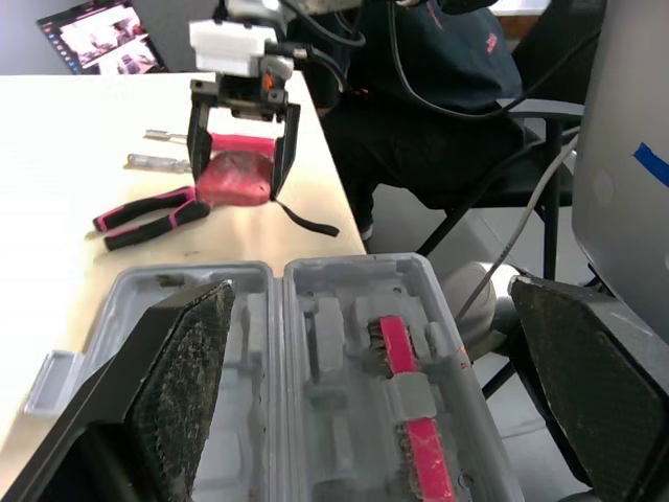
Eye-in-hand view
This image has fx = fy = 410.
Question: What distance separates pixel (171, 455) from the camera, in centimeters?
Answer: Maybe 6.6 cm.

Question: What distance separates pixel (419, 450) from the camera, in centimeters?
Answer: Maybe 22.1 cm.

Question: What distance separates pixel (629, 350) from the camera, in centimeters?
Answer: Maybe 6.5 cm.

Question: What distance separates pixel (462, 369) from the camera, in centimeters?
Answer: Maybe 26.2 cm.

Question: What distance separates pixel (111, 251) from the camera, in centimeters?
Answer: Maybe 34.1 cm.

